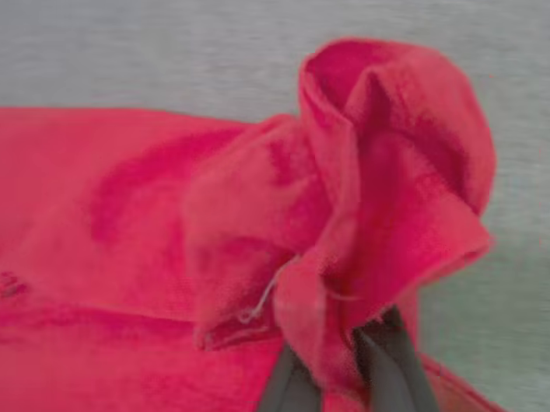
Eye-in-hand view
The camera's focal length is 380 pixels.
Prompt: Note to self: check how much farther the spot at x=23, y=173 is from the camera than the spot at x=501, y=129. [cm] Digits only.
Response: 3.4

Prompt: Can you estimate how far the spot at x=129, y=12 is from the spot at x=501, y=129, in cm? Digits only.
Response: 18.3

Prompt: Looking at this photo, is the spot at x=520, y=200 or the spot at x=155, y=37 farther from where the picture was taken?
Response: spot at x=155, y=37

Prompt: Is the separation between the spot at x=129, y=12 and the camera under 31 centimeters? (yes/no)
Response: Yes

Prompt: How far is the spot at x=105, y=17 from where the picture was taken, in cm? Digits only.
Response: 20.3

Prompt: Please report the distance between the lens and the spot at x=253, y=96. [cm] Digits only.
Response: 17.5

Prompt: Measure the spot at x=253, y=96 to the spot at x=105, y=17, straight line. [cm] Digits only.
Response: 9.1

Prompt: How far is it from the spot at x=155, y=37 over to the spot at x=520, y=200, in cm? Digits only.
Response: 18.1

